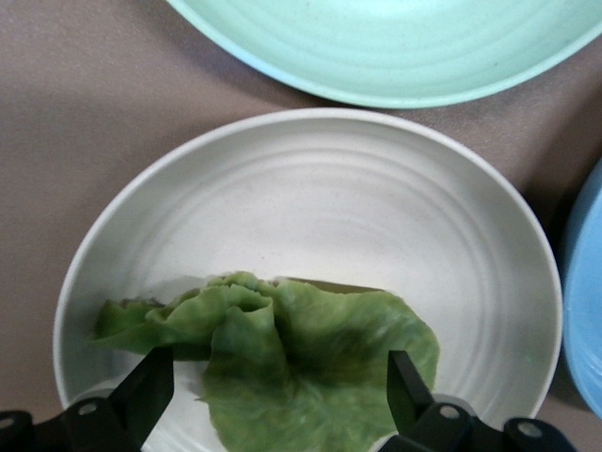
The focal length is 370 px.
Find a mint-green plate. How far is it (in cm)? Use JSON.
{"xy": [389, 54], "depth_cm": 12.6}
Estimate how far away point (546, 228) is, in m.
0.160
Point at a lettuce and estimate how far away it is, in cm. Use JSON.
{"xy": [295, 350], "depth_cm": 14.9}
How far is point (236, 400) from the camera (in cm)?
15.3
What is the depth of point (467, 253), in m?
0.152
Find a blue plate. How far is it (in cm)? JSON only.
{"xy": [581, 250], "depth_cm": 14.0}
